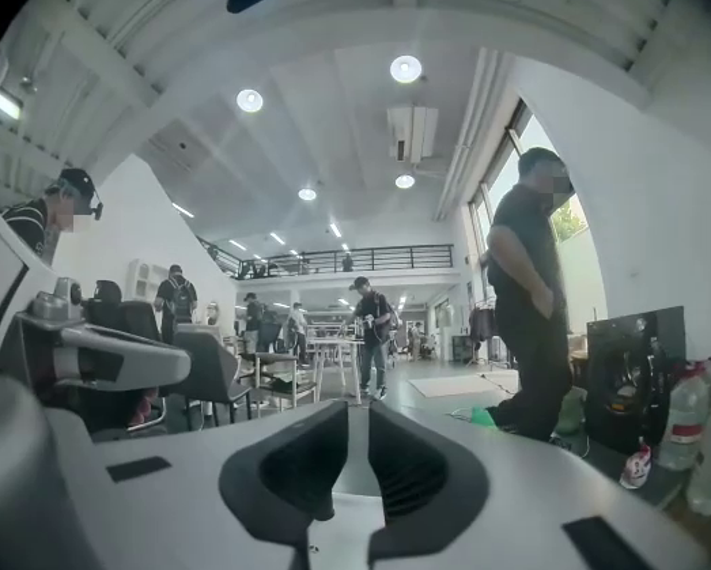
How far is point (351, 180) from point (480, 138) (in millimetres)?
3650

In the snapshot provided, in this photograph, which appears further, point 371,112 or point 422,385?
point 371,112

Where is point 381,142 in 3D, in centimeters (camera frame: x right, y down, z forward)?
(61.3, -358.0, 460.0)

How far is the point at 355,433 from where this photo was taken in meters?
1.459

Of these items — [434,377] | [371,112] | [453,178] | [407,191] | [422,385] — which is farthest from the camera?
[407,191]

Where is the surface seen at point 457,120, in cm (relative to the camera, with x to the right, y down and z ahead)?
(218.2, -367.0, 359.9)

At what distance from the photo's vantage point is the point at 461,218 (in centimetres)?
511.8

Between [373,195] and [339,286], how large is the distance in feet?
10.116

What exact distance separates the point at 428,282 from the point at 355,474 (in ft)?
17.779

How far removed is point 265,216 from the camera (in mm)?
7175

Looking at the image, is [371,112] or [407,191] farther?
[407,191]

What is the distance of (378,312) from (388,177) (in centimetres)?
469.4

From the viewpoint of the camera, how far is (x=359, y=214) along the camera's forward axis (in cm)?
705.7

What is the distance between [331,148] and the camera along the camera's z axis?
4.881 meters

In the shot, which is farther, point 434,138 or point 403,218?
point 403,218

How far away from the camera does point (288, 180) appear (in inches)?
228.83

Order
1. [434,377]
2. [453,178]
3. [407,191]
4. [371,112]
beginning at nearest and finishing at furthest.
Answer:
[434,377]
[371,112]
[453,178]
[407,191]

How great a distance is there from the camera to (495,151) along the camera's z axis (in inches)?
130.80

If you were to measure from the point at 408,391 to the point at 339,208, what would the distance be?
6.035 metres

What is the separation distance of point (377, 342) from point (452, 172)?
4.419 m

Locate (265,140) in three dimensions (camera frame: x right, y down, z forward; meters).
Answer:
(-2.322, -3.750, 4.563)

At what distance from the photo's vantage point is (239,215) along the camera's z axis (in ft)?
23.136

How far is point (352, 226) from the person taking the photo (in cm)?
678.1
